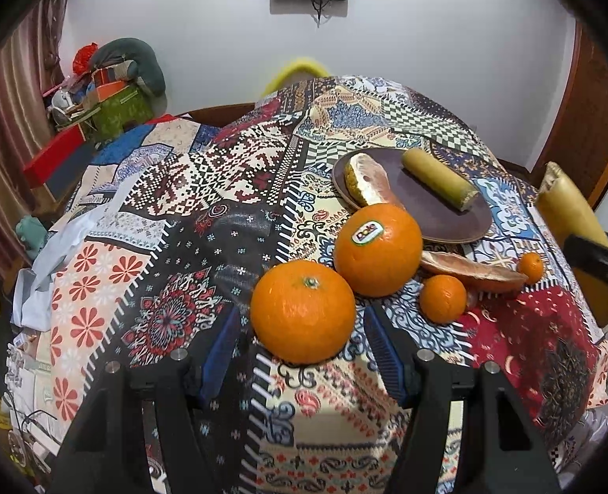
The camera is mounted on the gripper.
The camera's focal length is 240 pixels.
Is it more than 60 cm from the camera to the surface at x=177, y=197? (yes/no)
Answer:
no
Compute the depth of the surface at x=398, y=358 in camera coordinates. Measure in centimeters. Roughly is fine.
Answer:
The camera is 7 cm from the surface at x=398, y=358.
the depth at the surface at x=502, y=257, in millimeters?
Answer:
It's roughly 191 mm from the lens.
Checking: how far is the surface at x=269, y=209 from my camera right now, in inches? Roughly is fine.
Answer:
9 in or so.
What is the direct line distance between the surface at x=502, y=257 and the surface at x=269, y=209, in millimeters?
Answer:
It comes to 244 mm.
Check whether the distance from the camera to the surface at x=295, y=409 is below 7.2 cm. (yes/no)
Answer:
no
